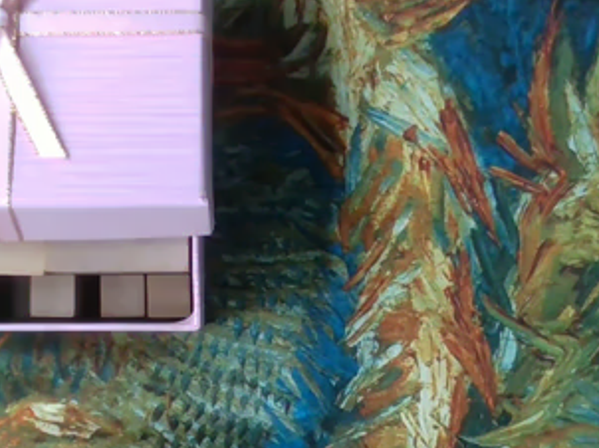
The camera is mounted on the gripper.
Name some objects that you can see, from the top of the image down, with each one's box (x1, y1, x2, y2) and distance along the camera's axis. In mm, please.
- wooden block: [46, 238, 190, 274]; 364 mm
- wooden block: [147, 274, 192, 319]; 392 mm
- wooden block: [101, 276, 147, 319]; 393 mm
- wooden block: [28, 276, 77, 319]; 389 mm

